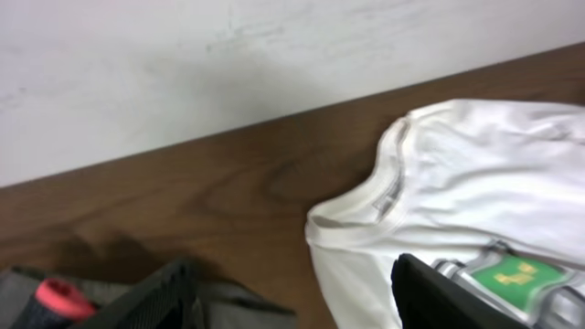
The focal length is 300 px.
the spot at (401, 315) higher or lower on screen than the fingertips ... lower
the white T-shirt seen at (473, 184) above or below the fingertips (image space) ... above
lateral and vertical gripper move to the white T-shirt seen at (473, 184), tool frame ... 22 cm right, 10 cm down
